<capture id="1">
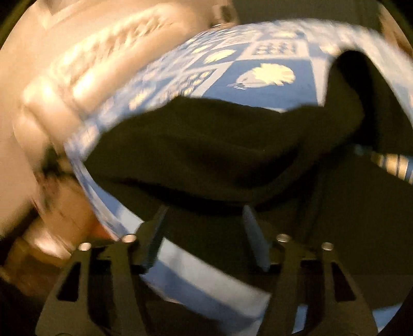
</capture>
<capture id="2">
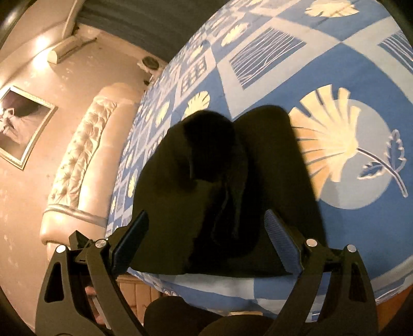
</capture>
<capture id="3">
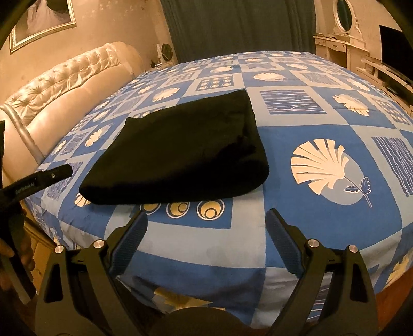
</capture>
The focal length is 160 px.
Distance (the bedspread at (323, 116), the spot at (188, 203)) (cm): 33.2
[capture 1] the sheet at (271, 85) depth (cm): 22.7
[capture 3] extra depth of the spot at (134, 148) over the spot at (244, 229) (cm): 8.3
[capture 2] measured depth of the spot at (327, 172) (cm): 11.0
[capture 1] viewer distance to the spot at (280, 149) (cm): 13.9
